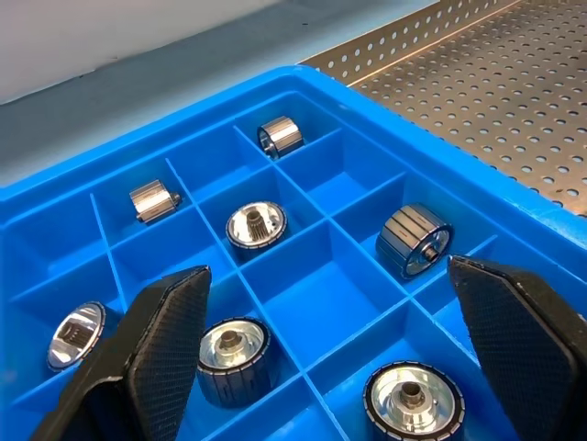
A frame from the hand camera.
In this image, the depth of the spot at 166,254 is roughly 21.2 cm.
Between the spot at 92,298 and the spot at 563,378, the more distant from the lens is the spot at 92,298.
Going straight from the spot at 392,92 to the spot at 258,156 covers 17.4 cm.
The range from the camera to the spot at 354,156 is 23.4 cm.
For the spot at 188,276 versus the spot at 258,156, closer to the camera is the spot at 188,276.
